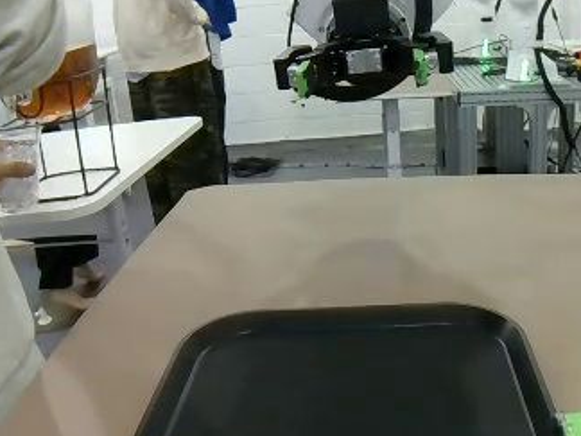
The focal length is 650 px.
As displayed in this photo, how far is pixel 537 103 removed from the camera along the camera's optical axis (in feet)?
7.11

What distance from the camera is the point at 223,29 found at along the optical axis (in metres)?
2.70

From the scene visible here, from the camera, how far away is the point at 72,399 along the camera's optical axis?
46.2cm

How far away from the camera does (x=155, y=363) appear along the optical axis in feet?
1.64

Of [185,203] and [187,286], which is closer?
[187,286]

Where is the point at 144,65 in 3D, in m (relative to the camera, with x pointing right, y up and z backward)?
(-0.529, 0.543, -2.243)

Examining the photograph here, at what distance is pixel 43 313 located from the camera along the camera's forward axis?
8.090 ft

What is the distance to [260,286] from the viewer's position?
2.010 ft

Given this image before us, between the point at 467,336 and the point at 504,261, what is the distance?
153 mm

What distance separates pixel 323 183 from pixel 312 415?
1.633 ft

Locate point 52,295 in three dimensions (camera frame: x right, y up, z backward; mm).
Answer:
(-931, -286, -2404)

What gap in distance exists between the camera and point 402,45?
21.10 inches

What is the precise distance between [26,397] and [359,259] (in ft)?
1.14

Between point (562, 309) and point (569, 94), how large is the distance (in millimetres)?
1871

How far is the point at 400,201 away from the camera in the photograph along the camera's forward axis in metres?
0.80

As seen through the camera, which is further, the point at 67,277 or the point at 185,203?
the point at 67,277

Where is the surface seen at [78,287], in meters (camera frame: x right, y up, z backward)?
(-0.829, -0.259, -2.417)

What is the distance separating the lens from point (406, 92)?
2.34 metres

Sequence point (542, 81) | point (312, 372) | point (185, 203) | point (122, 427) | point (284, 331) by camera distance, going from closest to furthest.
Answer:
point (122, 427) < point (312, 372) < point (284, 331) < point (185, 203) < point (542, 81)

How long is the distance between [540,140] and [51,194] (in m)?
1.94

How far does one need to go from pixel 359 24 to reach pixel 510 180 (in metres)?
0.38

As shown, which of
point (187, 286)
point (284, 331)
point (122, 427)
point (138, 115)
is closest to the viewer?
point (122, 427)

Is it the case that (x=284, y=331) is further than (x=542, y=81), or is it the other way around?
(x=542, y=81)
